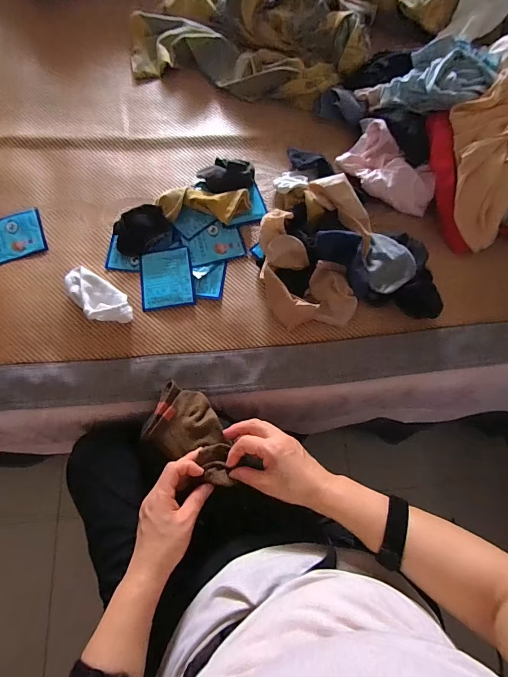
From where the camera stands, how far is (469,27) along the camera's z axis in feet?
2.568

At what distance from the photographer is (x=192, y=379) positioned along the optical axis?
0.563 metres

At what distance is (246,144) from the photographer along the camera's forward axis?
0.707 metres

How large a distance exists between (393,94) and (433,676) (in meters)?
0.780

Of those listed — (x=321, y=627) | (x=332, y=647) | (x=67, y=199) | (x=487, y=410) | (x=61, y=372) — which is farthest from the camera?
(x=487, y=410)

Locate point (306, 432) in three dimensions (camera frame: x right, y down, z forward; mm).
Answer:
(108, 192, 717)

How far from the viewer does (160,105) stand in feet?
2.387

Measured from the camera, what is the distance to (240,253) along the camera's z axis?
611 millimetres

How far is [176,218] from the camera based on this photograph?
0.616m

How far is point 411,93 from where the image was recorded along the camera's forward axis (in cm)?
61.1

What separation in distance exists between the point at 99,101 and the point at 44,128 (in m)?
0.120

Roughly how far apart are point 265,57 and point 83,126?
1.277 ft

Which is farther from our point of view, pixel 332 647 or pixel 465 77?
pixel 465 77

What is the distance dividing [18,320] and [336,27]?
79.7 centimetres

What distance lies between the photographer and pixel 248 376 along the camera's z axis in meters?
0.564

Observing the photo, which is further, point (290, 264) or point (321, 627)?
point (290, 264)

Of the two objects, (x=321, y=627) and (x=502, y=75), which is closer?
(x=321, y=627)

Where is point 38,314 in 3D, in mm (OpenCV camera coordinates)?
(-348, -39, 568)

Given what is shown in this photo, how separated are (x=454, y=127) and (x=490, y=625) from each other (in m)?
0.662

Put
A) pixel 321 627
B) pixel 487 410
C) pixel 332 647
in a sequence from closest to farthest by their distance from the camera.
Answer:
pixel 332 647
pixel 321 627
pixel 487 410

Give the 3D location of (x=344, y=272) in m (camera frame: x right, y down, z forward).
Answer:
(0.143, -0.105, 0.558)

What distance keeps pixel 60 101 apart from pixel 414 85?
2.199ft

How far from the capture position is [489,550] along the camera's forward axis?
33.6 cm
